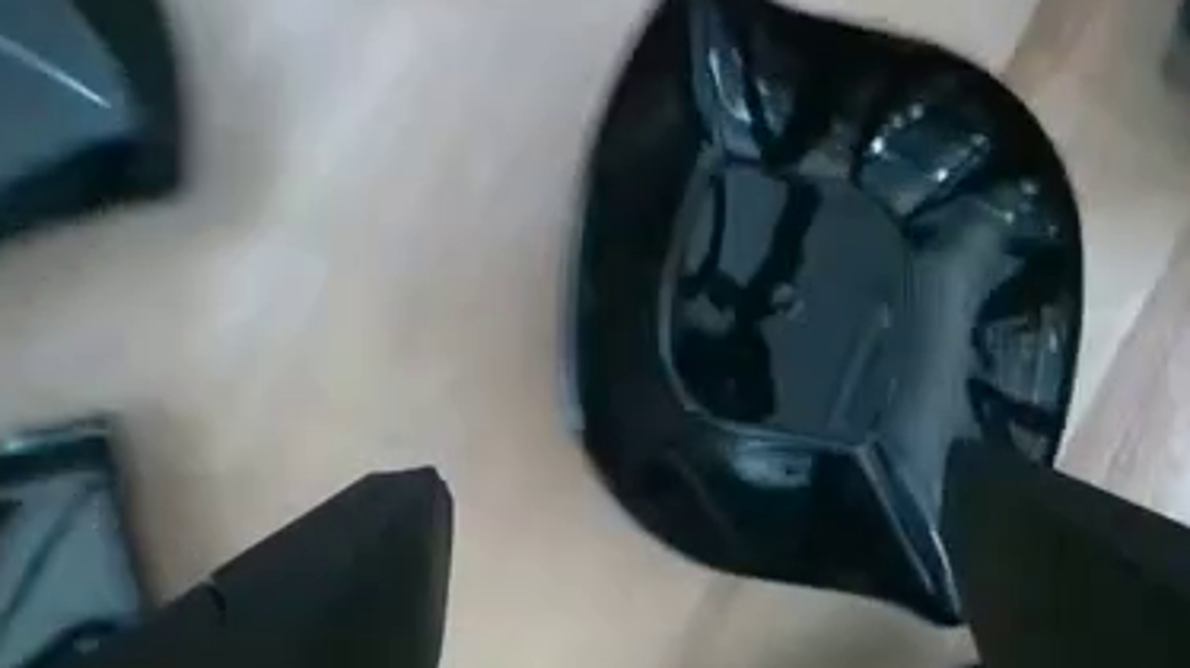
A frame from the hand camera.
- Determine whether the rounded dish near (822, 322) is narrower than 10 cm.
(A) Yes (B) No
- (A)
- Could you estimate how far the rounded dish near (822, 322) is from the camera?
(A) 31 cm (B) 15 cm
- (B)
